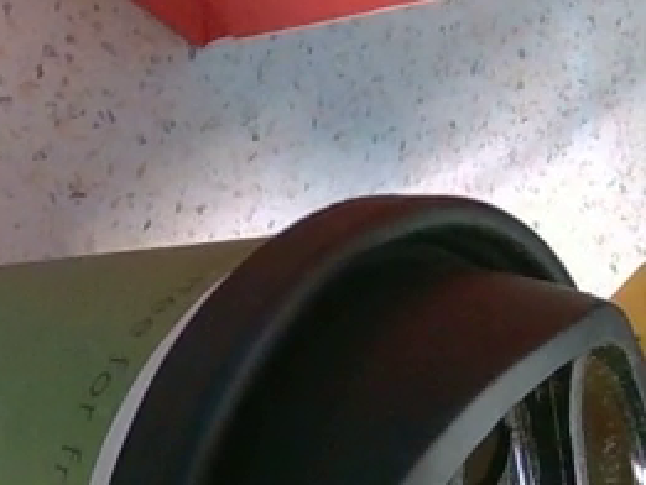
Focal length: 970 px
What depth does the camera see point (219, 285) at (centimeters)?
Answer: 9.5 cm.
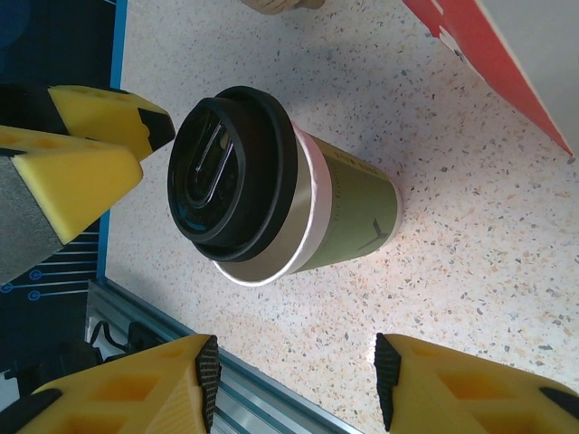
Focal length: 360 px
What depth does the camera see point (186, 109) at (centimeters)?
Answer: 44.1 cm.
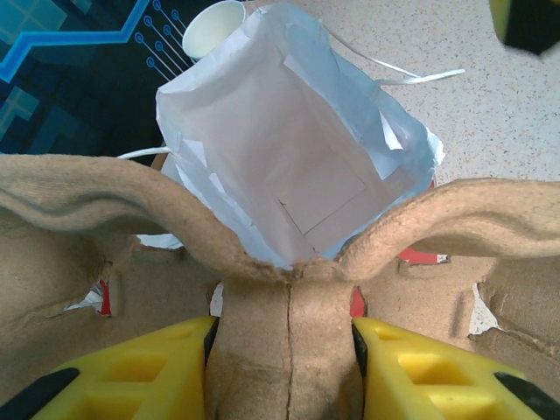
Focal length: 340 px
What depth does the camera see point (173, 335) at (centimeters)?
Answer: 7.8 cm.
